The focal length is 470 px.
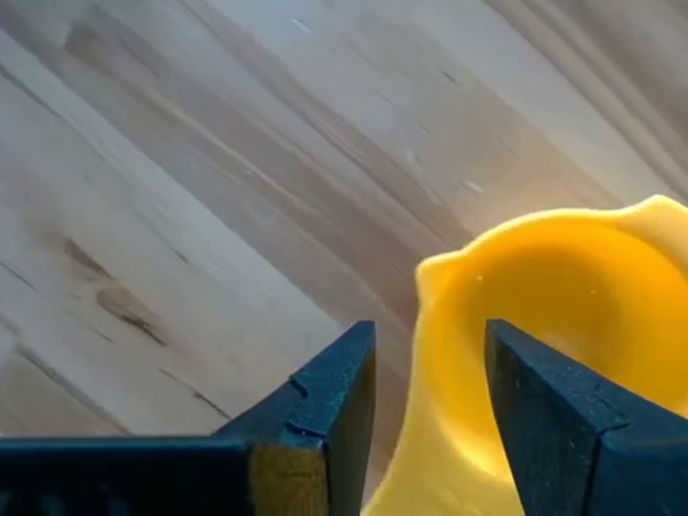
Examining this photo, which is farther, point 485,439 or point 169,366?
point 169,366

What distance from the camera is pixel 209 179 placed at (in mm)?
161

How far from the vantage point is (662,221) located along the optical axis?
3.76 inches

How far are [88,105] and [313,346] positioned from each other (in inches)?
4.46

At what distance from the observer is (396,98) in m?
0.141

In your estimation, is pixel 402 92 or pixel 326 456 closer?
pixel 326 456

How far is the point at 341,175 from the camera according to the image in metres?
0.149

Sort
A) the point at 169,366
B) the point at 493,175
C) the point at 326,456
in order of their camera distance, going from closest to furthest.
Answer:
1. the point at 326,456
2. the point at 493,175
3. the point at 169,366

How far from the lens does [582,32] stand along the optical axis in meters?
0.125

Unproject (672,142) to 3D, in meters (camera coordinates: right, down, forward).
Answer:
(0.094, -0.033, 0.123)

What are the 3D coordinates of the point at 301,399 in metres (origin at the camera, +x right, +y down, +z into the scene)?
(-0.006, 0.020, 0.068)

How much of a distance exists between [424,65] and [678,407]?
0.379 ft

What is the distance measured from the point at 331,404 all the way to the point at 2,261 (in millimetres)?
177

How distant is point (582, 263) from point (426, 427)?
0.065 m

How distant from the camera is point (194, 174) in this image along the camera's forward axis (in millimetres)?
162

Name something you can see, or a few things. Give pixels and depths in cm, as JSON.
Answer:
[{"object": "yellow cup", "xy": [591, 323], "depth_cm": 13.3}]

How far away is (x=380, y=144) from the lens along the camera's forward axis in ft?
0.474

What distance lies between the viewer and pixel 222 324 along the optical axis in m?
0.169
